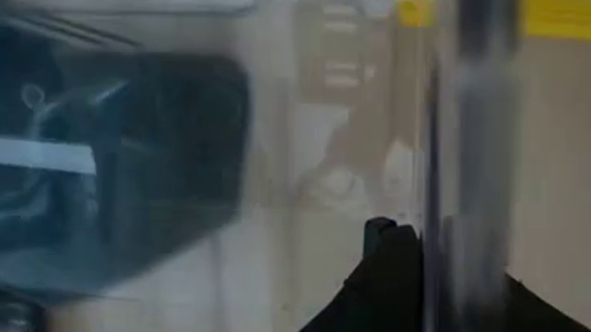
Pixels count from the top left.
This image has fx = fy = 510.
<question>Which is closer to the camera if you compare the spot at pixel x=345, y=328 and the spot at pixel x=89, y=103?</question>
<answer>The spot at pixel x=345, y=328 is nearer.</answer>
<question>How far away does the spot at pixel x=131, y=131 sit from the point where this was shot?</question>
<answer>Approximately 371 millimetres.</answer>
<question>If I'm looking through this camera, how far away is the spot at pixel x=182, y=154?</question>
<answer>Close to 367 millimetres.</answer>
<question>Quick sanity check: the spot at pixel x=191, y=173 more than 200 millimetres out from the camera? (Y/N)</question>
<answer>Y.</answer>
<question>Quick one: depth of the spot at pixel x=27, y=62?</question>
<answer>That's 382 millimetres.</answer>
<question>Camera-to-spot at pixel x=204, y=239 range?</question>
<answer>Roughly 380 millimetres.</answer>
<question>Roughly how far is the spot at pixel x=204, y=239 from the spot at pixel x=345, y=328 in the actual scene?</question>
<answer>Somewhere around 326 millimetres.</answer>
